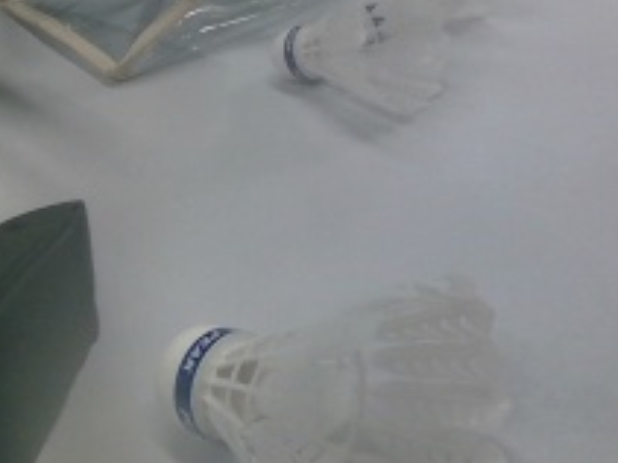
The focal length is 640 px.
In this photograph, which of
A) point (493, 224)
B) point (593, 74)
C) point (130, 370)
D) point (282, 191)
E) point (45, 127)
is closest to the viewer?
point (130, 370)

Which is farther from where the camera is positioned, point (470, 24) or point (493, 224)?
point (470, 24)

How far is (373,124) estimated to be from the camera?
26.8 centimetres

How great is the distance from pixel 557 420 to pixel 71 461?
120 mm

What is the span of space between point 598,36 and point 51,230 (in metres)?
0.296

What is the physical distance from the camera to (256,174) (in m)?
0.252

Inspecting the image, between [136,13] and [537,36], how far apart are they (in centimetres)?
25.0

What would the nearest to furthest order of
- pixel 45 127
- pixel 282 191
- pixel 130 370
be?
1. pixel 130 370
2. pixel 282 191
3. pixel 45 127

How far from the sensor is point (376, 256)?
207 millimetres

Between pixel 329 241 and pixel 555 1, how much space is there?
0.727ft

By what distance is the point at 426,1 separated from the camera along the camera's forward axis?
0.962 feet

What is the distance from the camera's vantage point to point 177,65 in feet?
1.116

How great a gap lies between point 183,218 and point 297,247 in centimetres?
4.8

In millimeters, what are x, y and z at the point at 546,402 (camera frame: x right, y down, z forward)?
(58, 42, 158)

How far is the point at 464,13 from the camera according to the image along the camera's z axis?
330mm

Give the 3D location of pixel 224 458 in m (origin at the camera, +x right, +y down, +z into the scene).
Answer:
(-0.020, 0.055, 0.159)

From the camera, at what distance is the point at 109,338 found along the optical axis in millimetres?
195

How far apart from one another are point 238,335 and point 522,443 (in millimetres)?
71

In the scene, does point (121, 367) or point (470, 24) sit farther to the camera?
point (470, 24)

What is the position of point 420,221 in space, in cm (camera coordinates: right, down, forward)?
(3.8, -0.4, 21.7)

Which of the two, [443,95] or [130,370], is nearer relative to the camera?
[130,370]

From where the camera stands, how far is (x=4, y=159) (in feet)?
0.941

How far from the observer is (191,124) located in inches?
11.38
